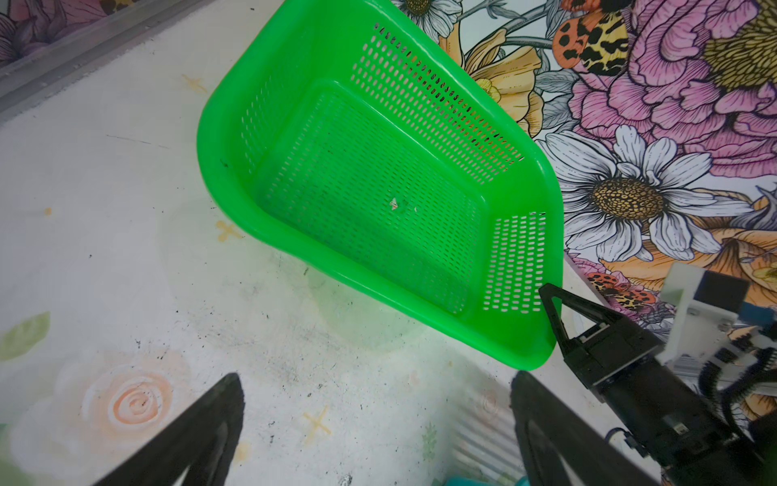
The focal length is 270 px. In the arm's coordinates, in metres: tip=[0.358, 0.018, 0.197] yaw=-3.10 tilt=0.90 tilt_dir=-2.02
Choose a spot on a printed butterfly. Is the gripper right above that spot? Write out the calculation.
Printed butterfly: pixel (592, 37)
Going straight down, the gripper lands at: (272, 351)
Error right in the picture ≈ 0.303 m
Error up in the picture ≈ 0.329 m
Picture right, in the arm's axes = (cos(yaw), sin(yaw)) = (cos(-3.10), sin(-3.10)) = (-0.999, -0.042)
Picture up, in the arm's axes = (-sin(yaw), cos(yaw)) = (0.042, -0.999)
Move = error right × picture right + error up × picture up = 0.303 × (-0.999, -0.042) + 0.329 × (0.042, -0.999) = (-0.289, -0.341) m
Goal = tip + move = (0.358, 0.018) + (-0.289, -0.341) = (0.069, -0.323) m
Length of the move = √((-0.289)² + (-0.341)²) = 0.447 m
Lined up (within 0.02 m)? 0.447 ≥ 0.02, so no
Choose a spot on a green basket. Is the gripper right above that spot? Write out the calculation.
Green basket: pixel (365, 160)
Going straight down, the gripper lands at: (272, 351)
Error right in the picture ≈ 0.083 m
Error up in the picture ≈ 0.196 m
Picture right, in the arm's axes = (cos(yaw), sin(yaw)) = (cos(-3.10), sin(-3.10)) = (-0.999, -0.042)
Picture up, in the arm's axes = (-sin(yaw), cos(yaw)) = (0.042, -0.999)
Move = error right × picture right + error up × picture up = 0.083 × (-0.999, -0.042) + 0.196 × (0.042, -0.999) = (-0.075, -0.199) m
Goal = tip + move = (0.358, 0.018) + (-0.075, -0.199) = (0.283, -0.181) m
Length of the move = √((-0.075)² + (-0.199)²) = 0.213 m
Lined up (within 0.02 m)? 0.213 ≥ 0.02, so no
